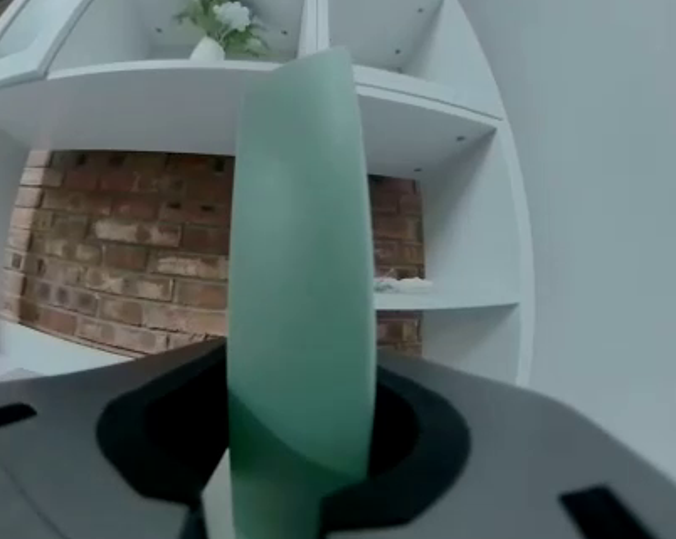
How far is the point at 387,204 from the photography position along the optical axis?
598 millimetres

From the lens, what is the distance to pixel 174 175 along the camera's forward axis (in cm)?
46.3

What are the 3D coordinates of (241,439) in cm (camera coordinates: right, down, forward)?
(-2.8, 5.6, 7.4)

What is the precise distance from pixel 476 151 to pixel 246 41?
488 millimetres

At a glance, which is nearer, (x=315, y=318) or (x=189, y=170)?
(x=315, y=318)

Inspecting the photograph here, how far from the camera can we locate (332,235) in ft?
0.215

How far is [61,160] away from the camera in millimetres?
373

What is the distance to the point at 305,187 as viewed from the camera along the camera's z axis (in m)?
0.066

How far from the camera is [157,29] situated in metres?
0.328

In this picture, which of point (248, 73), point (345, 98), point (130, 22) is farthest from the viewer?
point (130, 22)

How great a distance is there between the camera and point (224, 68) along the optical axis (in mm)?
215

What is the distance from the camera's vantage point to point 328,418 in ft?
0.220

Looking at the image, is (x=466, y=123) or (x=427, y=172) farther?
(x=427, y=172)

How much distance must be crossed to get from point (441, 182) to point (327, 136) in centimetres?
45.9

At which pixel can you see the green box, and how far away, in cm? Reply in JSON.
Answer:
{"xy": [301, 287], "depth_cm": 6.7}

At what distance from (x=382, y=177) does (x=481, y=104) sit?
305mm

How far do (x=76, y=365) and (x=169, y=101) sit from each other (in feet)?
1.692

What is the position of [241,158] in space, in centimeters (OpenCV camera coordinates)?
(-3.0, -3.5, 7.1)
